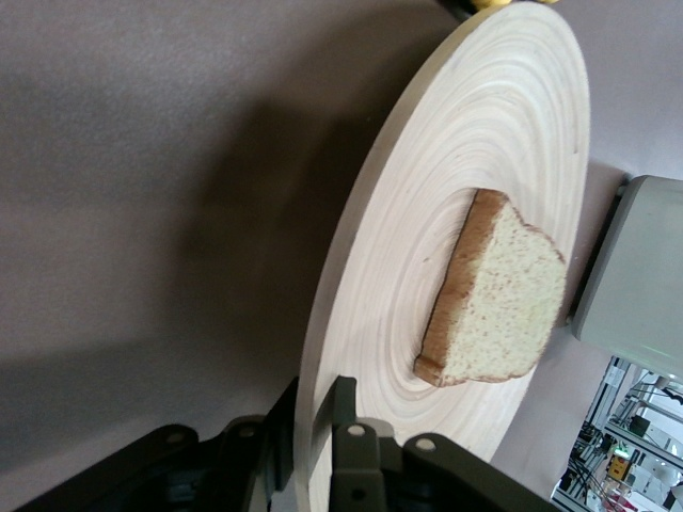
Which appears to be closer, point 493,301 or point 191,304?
point 191,304

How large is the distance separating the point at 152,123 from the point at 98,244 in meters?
0.040

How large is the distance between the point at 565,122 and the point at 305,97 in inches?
7.50

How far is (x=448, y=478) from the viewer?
0.098m

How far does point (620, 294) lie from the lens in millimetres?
535

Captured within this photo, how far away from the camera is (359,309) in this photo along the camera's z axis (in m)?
0.189

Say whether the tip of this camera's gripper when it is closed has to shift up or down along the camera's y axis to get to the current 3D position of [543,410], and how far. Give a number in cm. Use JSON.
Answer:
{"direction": "down", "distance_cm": 19.3}

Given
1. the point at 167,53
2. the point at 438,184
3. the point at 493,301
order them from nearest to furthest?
the point at 167,53
the point at 438,184
the point at 493,301

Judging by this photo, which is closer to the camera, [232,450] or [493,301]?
[232,450]

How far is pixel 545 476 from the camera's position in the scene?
994 millimetres

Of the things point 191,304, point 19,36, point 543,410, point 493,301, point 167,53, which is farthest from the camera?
point 543,410

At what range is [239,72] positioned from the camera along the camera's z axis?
137 millimetres

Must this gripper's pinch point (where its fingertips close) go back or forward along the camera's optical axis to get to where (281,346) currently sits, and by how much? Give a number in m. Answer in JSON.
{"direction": "forward", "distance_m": 0.029}

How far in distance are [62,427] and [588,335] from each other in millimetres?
613

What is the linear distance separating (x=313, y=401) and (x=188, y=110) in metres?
0.099

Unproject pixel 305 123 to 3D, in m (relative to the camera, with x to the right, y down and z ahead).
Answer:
(-0.015, -0.054, 0.163)

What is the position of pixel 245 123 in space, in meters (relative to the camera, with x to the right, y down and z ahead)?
(-0.035, -0.048, 0.145)

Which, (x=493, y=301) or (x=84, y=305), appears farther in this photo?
(x=493, y=301)

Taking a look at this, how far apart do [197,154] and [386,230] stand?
0.288 ft

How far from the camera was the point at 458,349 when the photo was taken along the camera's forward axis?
254mm

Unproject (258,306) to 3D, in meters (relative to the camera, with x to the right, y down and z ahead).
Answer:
(-0.037, 0.020, 0.176)

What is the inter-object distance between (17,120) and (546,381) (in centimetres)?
70.4

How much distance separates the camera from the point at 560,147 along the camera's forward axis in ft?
0.911

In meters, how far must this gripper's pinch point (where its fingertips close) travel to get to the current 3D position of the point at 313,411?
0.041

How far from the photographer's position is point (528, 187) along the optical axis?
0.279m

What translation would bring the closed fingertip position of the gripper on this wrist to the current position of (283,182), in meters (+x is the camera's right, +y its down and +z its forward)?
(-0.014, -0.093, 0.000)

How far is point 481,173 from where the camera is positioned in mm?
240
